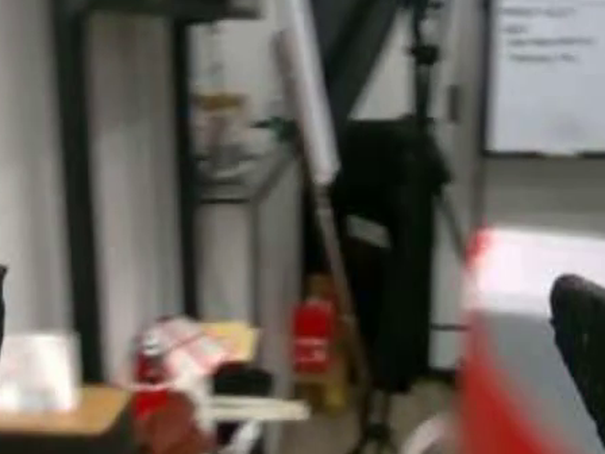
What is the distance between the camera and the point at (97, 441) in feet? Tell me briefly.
Depth: 2.1 feet.

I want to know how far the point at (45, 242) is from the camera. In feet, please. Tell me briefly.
Estimated at 3.0 feet.

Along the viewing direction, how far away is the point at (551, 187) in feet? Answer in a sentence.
I'd say 8.7 feet.

